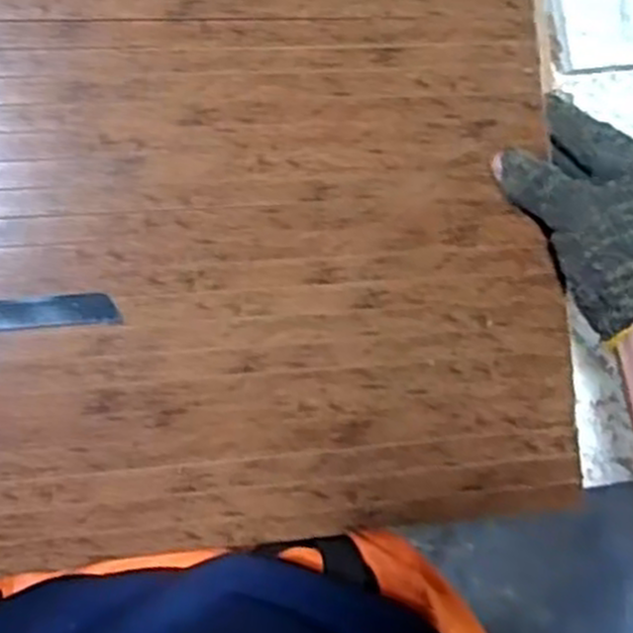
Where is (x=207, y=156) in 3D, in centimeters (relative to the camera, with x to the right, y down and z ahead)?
(-6.3, -9.2, 41.9)

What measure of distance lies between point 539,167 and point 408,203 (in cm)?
7.6

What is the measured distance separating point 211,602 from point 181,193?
21.4 cm

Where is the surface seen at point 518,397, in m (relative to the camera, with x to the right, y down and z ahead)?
(0.112, 0.044, 0.498)

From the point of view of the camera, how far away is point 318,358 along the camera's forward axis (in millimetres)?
451

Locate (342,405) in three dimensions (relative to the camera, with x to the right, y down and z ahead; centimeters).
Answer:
(1.0, 4.8, 45.9)

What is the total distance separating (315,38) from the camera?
43.5 cm

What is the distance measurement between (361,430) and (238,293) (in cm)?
10.7

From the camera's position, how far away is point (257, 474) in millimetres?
440

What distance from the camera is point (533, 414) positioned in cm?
50.2

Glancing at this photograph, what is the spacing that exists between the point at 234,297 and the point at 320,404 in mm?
79

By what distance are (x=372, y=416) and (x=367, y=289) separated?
7.3 cm

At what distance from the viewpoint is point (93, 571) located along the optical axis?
1.374ft

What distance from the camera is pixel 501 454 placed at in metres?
0.496

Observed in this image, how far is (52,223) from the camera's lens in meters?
0.390

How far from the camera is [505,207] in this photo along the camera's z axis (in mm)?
483

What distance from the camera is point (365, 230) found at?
0.457 metres
